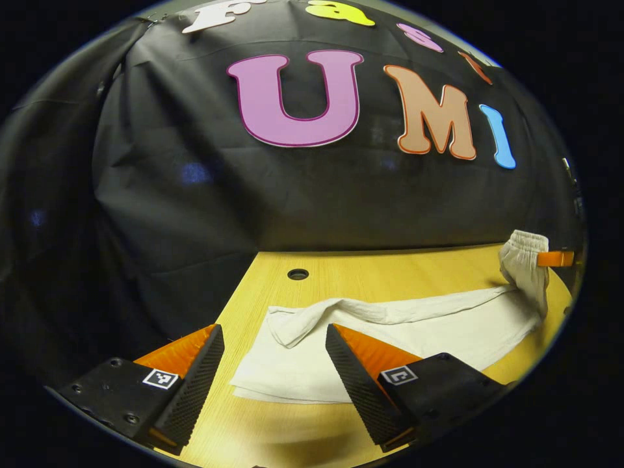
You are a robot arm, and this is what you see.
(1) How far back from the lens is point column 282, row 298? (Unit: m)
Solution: 0.407
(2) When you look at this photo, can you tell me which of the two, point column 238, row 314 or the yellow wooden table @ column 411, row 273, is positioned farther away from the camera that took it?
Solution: yellow wooden table @ column 411, row 273
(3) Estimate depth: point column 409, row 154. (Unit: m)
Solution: 0.445
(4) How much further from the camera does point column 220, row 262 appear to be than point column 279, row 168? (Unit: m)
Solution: 0.090
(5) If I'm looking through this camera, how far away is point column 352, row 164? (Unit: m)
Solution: 0.458
